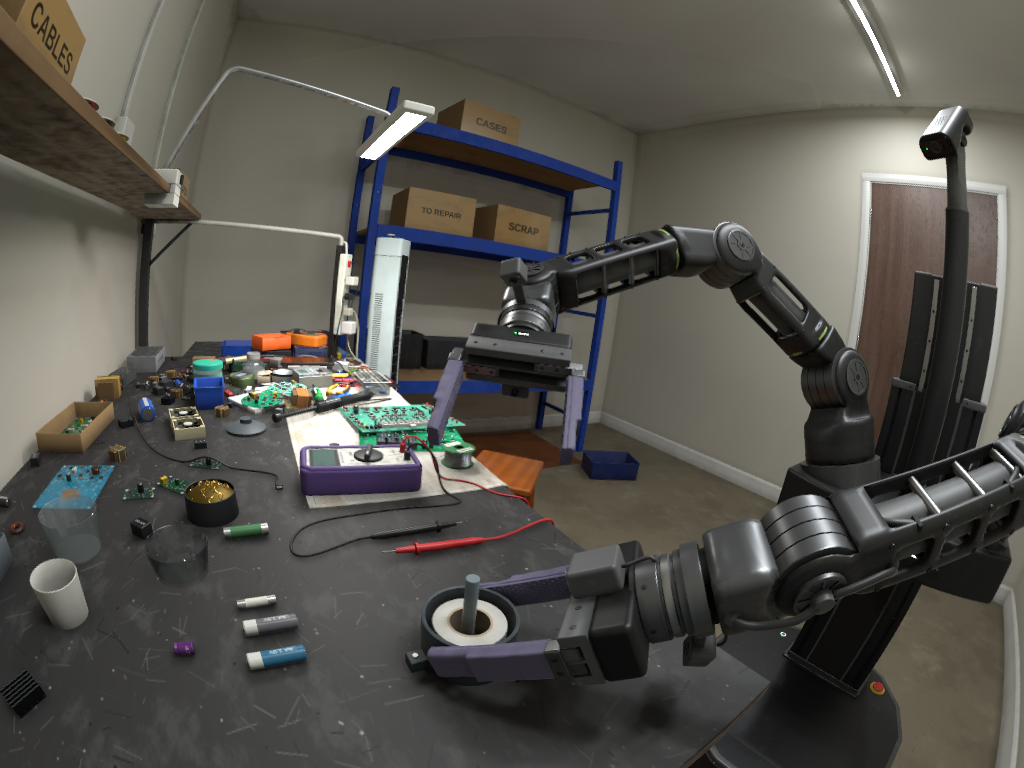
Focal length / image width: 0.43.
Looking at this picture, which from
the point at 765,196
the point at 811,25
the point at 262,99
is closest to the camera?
the point at 811,25

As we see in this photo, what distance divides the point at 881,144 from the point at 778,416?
5.879ft

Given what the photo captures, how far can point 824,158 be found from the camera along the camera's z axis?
1.961m

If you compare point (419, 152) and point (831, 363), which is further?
point (419, 152)

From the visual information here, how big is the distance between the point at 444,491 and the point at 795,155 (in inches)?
113.48

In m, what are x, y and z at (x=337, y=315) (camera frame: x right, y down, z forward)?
(-0.600, -0.235, 1.430)

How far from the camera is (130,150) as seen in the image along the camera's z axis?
1.338ft

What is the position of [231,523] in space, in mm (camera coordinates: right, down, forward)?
(-338, 168, 442)

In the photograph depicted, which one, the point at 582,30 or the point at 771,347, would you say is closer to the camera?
the point at 582,30

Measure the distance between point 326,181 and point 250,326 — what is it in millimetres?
915

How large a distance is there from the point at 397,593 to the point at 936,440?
0.885 m

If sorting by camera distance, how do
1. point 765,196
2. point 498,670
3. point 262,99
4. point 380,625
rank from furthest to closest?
point 765,196, point 262,99, point 380,625, point 498,670

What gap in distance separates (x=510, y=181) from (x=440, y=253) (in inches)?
26.89

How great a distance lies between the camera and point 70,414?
0.557m

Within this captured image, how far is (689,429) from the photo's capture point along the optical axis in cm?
296.0

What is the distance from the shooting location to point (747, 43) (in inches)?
60.99

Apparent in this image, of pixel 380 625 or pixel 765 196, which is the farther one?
pixel 765 196

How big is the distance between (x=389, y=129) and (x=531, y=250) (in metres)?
1.557

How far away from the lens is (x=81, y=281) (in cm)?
63.5

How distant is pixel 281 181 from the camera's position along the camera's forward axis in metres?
2.028

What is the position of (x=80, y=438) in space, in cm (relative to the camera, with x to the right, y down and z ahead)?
(-70.0, 8.8, 47.1)

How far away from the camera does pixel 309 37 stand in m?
1.823

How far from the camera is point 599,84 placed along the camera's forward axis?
96.14 inches
